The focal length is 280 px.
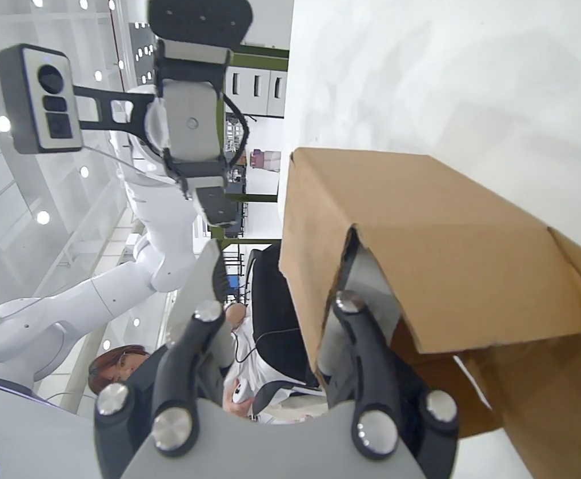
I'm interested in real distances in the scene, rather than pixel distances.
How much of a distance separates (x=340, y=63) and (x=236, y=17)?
14.1cm

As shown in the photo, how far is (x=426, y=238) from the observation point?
0.081 m

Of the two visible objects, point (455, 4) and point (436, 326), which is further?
point (455, 4)

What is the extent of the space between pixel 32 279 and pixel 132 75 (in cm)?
455.9

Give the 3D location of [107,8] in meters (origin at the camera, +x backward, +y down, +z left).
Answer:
(-4.982, -4.612, 3.655)

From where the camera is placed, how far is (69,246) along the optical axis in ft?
15.409

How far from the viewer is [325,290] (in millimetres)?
100

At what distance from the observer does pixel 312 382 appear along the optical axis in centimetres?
83.5

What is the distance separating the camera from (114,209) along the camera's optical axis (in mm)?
5750

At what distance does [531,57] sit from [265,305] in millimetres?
738

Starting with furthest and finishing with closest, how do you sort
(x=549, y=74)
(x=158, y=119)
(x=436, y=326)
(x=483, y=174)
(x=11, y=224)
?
(x=11, y=224) > (x=158, y=119) > (x=483, y=174) > (x=549, y=74) > (x=436, y=326)

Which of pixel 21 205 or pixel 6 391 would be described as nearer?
pixel 6 391

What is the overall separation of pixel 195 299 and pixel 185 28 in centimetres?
15.4

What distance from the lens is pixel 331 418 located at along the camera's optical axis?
0.061 m

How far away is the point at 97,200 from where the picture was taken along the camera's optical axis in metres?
5.506

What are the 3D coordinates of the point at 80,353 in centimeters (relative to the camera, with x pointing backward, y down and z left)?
(-411.2, 180.1, 331.9)

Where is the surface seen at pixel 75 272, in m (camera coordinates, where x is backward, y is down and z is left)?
(-4.676, 0.571, 3.830)

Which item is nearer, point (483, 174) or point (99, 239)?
point (483, 174)

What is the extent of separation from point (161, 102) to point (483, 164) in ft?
0.666

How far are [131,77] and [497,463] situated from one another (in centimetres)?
757.7

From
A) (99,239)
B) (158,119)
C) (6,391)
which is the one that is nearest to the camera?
(158,119)

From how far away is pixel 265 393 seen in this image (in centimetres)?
74.3

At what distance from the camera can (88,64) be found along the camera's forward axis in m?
4.781
